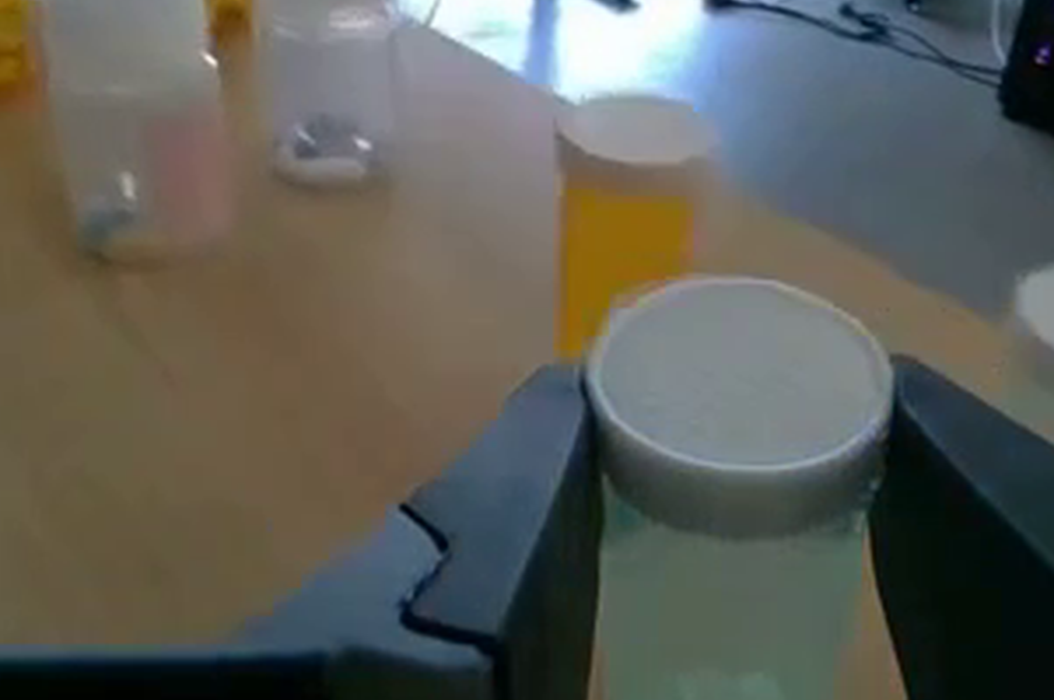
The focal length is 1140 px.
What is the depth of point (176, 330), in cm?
22.7
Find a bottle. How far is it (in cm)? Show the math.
Position in the image: (138, 117)
Endpoints: (50, 117), (219, 90)
Apparent size = sqrt((219 - 50)^2 + (117 - 90)^2) = 171 px
Physical size: about 3.5 cm
Distance = focal length * physical size / apparent size = 1140 * 3.5 / 171 = 23.3 cm
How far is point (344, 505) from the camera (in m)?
0.19
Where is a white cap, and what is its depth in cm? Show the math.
Position in the image: (737, 372)
Endpoints: (593, 407), (887, 407)
Apparent size = 887 - 593 = 294 px
Physical size: about 2.4 cm
Distance = focal length * physical size / apparent size = 1140 * 2.4 / 294 = 9.3 cm
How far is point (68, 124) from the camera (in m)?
0.24
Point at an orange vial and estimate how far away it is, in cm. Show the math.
Position in the image: (635, 145)
Endpoints: (562, 225), (695, 225)
Apparent size = 695 - 562 = 133 px
Physical size: about 2.3 cm
Distance = focal length * physical size / apparent size = 1140 * 2.3 / 133 = 19.7 cm
